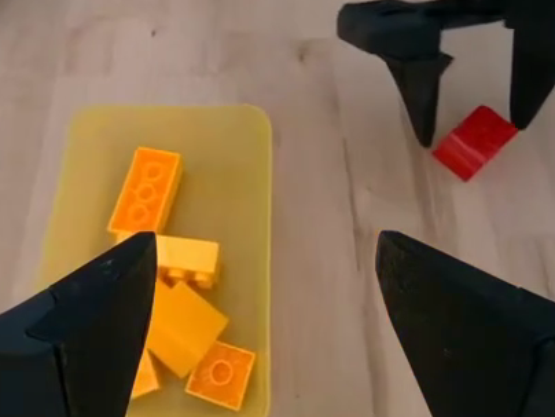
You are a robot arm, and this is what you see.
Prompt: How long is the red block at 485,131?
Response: 48 millimetres

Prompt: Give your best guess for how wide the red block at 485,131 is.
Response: 30 millimetres

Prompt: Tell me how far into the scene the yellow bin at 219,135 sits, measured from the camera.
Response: 295 millimetres

